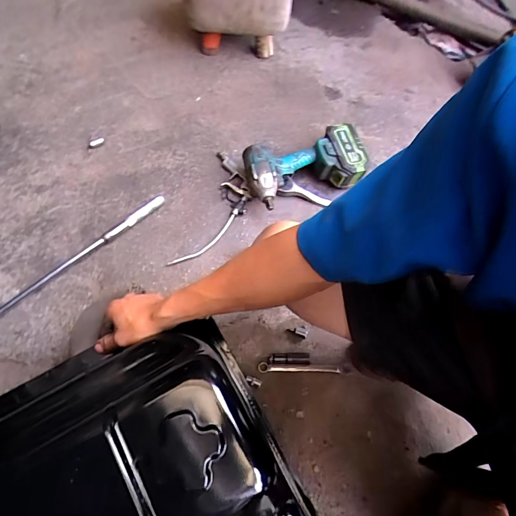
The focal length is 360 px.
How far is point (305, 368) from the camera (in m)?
0.715
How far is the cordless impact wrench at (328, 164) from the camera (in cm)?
79.9
